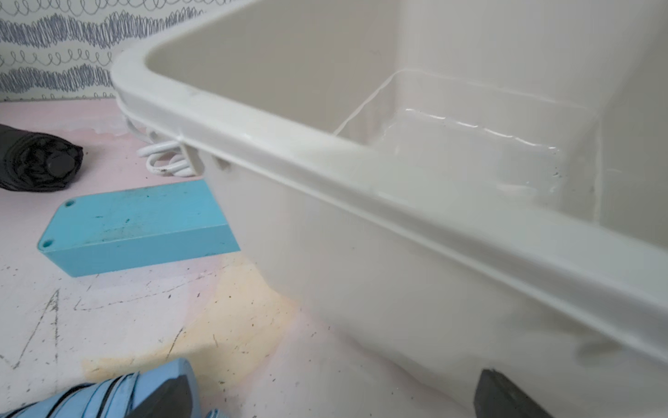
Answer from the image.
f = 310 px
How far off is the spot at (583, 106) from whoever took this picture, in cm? Approx. 26.6 cm.
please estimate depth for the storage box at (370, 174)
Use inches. Approx. 2.6 in.
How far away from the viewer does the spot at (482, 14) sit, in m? Approx. 0.270 m.
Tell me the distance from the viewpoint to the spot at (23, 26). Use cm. Approx. 37.9 cm.
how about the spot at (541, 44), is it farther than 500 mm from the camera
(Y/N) N.
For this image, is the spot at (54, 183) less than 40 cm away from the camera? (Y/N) Y.
